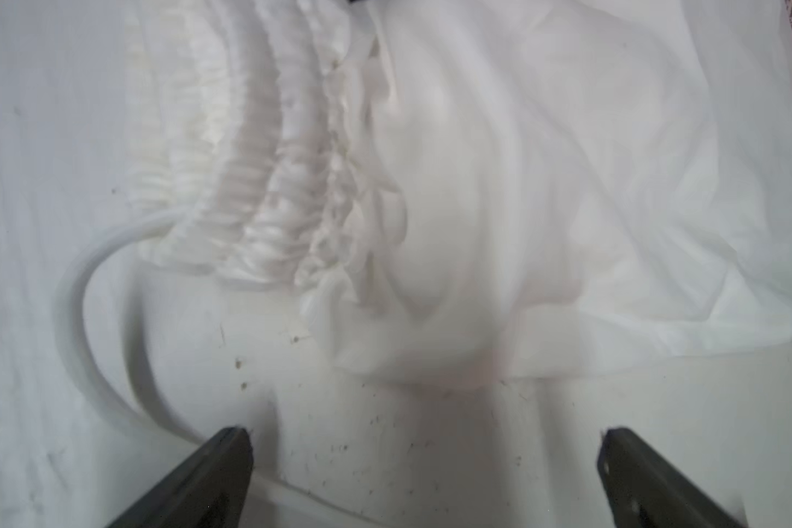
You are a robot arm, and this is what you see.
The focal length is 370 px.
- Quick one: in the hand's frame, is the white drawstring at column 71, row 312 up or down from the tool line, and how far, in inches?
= up: 1.1
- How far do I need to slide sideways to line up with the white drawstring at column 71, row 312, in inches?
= left: 3.7
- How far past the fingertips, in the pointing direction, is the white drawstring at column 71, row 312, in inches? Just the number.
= 0.6
